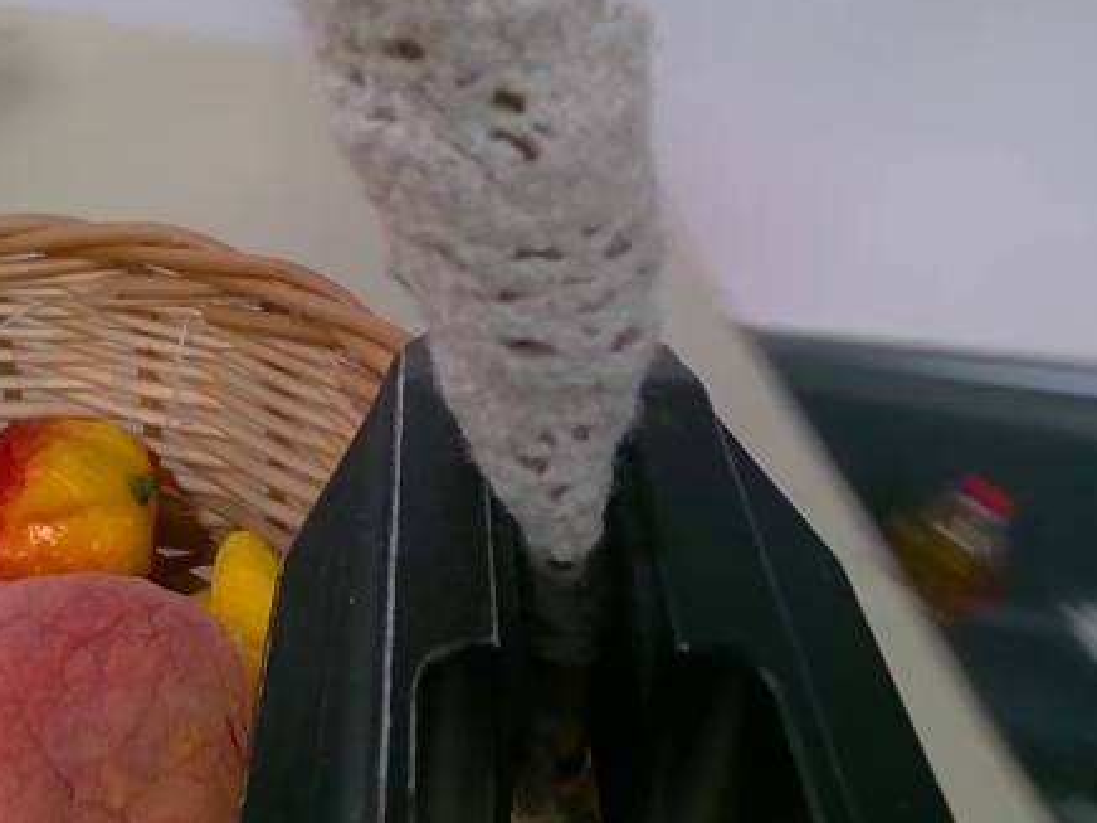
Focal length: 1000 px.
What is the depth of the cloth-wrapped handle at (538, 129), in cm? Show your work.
True span ≈ 1.8 cm
Endpoints: (359, 175), (650, 102)
Span in the image = √((650 - 359)² + (175 - 102)²) = 300 px
Distance from the camera = focal length · true span / span in the image = 1000 · 1.8 / 300 = 6.0 cm
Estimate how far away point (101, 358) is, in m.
0.219
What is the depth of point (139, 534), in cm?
20.0
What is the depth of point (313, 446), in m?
0.215
